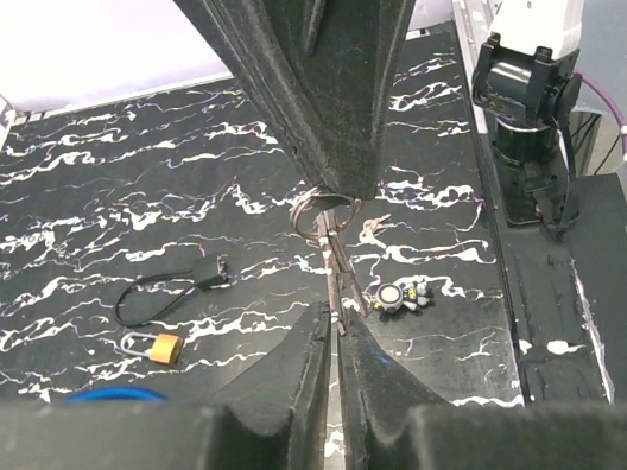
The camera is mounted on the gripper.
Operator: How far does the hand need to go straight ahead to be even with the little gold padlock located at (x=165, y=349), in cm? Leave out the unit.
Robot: 18.2
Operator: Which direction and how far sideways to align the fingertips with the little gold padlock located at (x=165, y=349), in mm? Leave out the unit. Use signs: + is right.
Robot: -179
